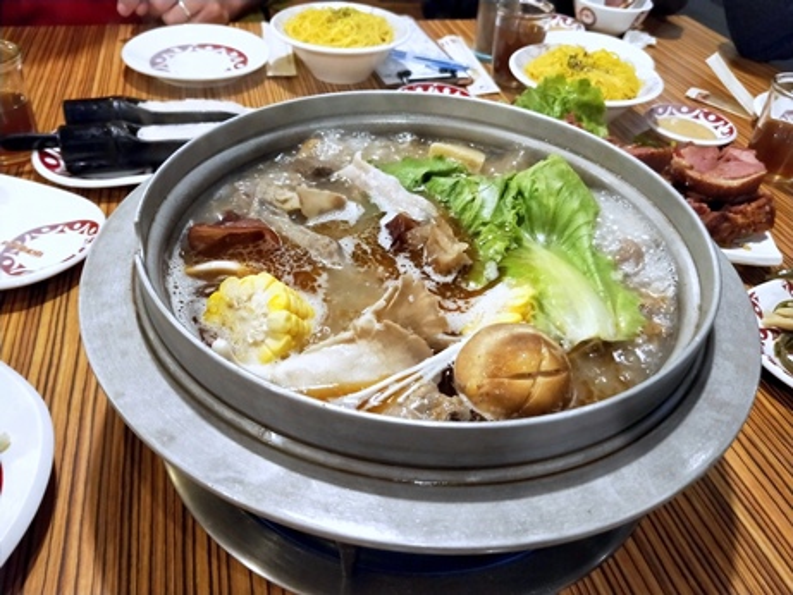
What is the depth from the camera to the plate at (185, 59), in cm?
68.6
